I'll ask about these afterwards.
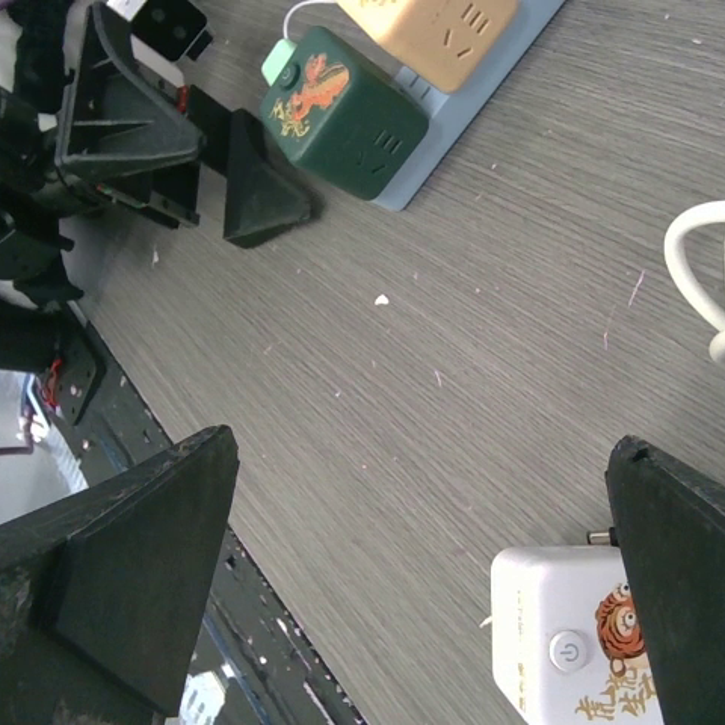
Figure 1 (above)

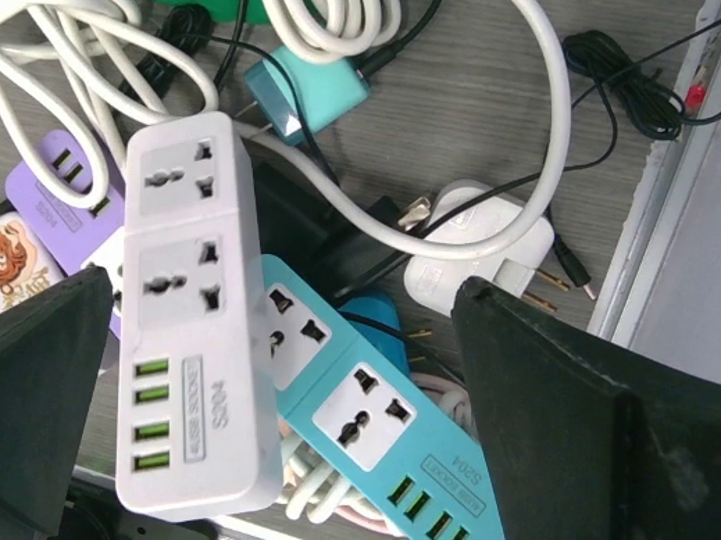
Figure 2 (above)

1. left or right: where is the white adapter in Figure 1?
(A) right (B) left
A
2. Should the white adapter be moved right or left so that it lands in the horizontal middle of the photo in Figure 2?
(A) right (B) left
A
